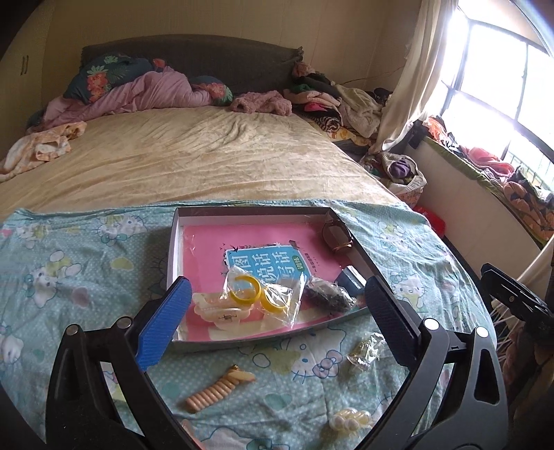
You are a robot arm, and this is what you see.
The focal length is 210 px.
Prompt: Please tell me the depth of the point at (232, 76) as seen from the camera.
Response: Approx. 1.48 metres.

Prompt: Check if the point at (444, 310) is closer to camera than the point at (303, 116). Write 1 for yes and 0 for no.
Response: 1

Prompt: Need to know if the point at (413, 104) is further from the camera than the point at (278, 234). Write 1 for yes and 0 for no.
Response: 1

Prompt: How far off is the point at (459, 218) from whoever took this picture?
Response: Approx. 1.23 metres.

